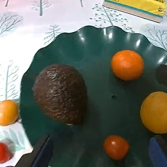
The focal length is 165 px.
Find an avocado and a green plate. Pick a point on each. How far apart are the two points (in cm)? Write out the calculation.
Avocado: pixel (61, 97), depth ≈ 16.4 cm
Green plate: pixel (89, 43), depth ≈ 25.1 cm
Difference in the image plane ≈ 8.8 cm
Depth difference = 25.1 − 16.4 = 8.7 cm
Total distance = √(difference in the image plane² + depth difference²) = √(8.8² + 8.7²) = 12.4 cm
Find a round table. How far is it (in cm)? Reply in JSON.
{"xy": [52, 2], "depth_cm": 31.4}
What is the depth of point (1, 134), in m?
0.18
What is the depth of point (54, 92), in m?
0.16
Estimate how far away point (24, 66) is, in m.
0.23
